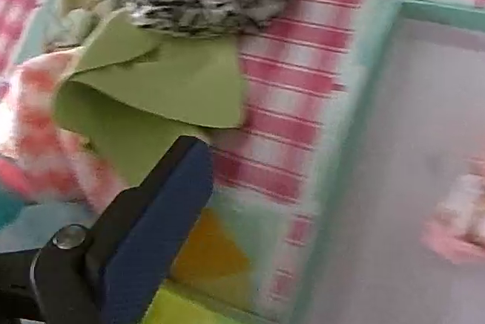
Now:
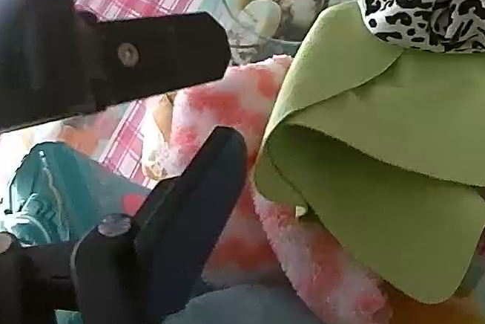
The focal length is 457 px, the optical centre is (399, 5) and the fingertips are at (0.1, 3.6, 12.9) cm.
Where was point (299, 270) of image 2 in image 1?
[86, 181]
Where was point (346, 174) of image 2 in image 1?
[117, 118]
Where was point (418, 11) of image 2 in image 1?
[163, 8]
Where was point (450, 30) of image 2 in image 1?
[184, 20]
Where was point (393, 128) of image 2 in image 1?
[147, 87]
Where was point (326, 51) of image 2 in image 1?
[106, 38]
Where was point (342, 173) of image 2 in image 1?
[114, 117]
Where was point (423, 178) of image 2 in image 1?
[166, 120]
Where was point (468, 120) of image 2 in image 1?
[200, 82]
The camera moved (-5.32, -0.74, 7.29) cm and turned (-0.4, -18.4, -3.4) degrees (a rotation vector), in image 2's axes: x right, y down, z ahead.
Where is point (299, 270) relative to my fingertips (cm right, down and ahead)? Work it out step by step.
In image 1: (86, 181)
Lens distortion: large, but it mostly cancels out here
Corrected for the turn = (86, 181) rotated by (0.4, 18.4, 3.4) degrees = (260, 140)
Parallax in y = 140 − 270 = -130 px
Pixels from centre = 140 − 5 = 135 px
Depth = (focal length × move down − pixels from centre × move ahead) / parallax = (457 × (-0.74) − 135 × 7.29) / (-130) = (-338.18 − 984.15) / (-130) = -1322.33 / (-130) = 10.2 cm
Right of the camera ≈ -2.6 cm
Down from the camera ≈ 6.8 cm
Offset = (right, down, depth) − fingertips = (-2.6, 6.8, 10.2) − (0.1, 3.6, 12.9) = (-2.7, 3.2, -2.7) cm
Would the fingertips close on that exact spot? no
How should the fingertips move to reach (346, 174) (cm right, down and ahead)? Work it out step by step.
In image 1: (117, 118)
Lens distortion: too large to triangulate
Estimated depth ≈ 12.1 cm
Right of the camera ≈ -1.5 cm
Down from the camera ≈ 4.7 cm
Offset = (right, down, depth) − fingertips = (-1.5, 4.7, 12.1) − (0.1, 3.6, 12.9) = (-1.6, 1.1, -0.8) cm
Would the fingertips close on that exact spot? yes
